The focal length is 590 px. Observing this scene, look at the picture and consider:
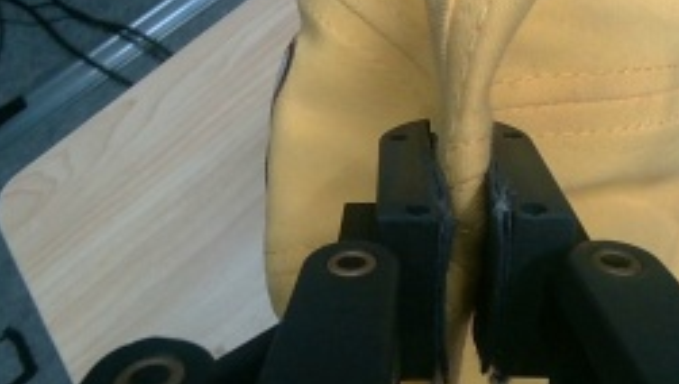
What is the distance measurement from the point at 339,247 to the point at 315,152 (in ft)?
0.27

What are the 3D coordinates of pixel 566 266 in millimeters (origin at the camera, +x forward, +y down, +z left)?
(72, 9, -29)

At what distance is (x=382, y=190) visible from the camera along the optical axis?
0.09m

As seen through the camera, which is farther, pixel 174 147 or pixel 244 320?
pixel 174 147

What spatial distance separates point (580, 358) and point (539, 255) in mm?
15

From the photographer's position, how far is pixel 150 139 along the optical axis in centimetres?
40.5

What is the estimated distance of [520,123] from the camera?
12.2cm

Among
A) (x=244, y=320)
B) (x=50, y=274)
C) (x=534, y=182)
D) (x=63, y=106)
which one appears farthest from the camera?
(x=63, y=106)

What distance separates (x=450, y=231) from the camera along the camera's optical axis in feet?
0.28

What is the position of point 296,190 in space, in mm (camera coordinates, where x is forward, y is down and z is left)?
(159, -1, 11)

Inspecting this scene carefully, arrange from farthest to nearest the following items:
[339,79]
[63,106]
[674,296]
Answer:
[63,106]
[339,79]
[674,296]

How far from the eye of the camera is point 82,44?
126.5cm

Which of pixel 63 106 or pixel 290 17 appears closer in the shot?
pixel 290 17

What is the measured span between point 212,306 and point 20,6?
127.3 cm

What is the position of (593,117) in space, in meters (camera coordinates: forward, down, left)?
(0.120, -0.016, -0.054)

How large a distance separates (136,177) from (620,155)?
0.34 metres

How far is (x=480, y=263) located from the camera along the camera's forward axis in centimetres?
9.1

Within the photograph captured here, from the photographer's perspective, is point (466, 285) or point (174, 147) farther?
point (174, 147)

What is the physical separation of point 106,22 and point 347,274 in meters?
1.34

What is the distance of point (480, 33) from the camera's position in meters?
0.09

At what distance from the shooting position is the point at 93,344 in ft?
1.21

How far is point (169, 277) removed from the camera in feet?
1.21

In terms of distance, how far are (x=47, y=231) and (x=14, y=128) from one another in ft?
3.18
